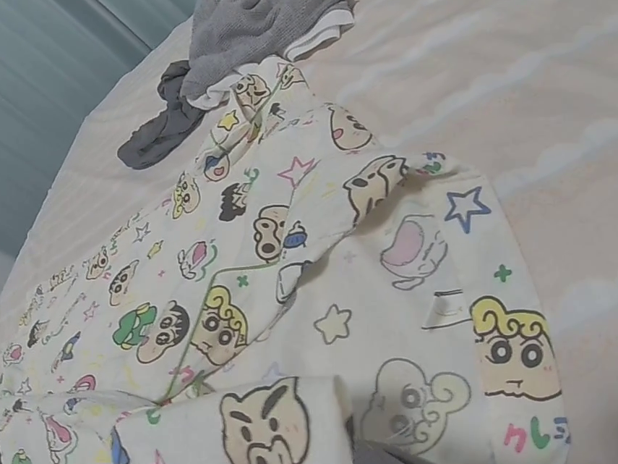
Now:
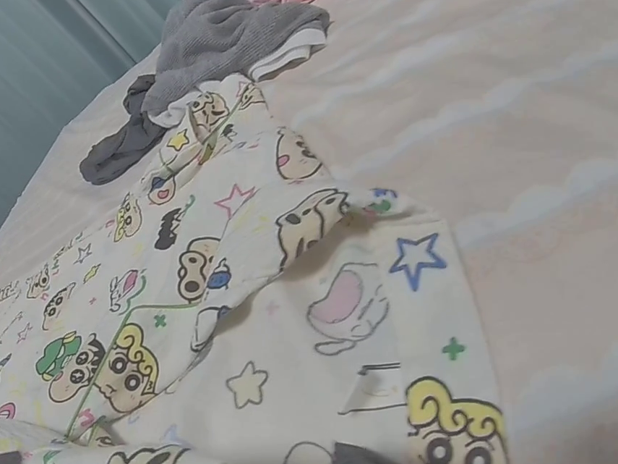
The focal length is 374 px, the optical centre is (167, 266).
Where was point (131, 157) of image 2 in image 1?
[173, 140]
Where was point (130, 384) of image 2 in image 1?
[223, 339]
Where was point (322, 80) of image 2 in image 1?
[357, 59]
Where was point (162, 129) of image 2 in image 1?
[202, 112]
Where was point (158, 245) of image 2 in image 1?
[223, 217]
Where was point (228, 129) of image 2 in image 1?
[274, 108]
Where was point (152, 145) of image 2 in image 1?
[193, 127]
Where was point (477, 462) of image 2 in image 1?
[531, 355]
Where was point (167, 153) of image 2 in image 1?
[218, 133]
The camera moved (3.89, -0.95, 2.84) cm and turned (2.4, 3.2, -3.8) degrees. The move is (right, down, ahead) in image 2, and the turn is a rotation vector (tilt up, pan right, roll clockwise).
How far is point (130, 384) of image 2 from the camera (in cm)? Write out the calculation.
Match in image 1: (223, 339)
Lens distortion: small
Without the rotation = (223, 339) rotated by (-2.4, -3.2, 3.8) degrees = (197, 358)
Shift in x = 197 − 130 = 67 px
Pixels from centre = 197 − 167 = 30 px
Depth = (focal length × move right − pixels from centre × move ahead) ÷ shift = (374 × 3.89 − 30 × 2.84) ÷ 67 = (1454.86 − 85.2) ÷ 67 = 1369.66 ÷ 67 = 20.4 cm
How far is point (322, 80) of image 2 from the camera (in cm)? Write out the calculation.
Match in image 1: (357, 59)
Lens distortion: too large to triangulate
Depth by eye ≈ 27.0 cm
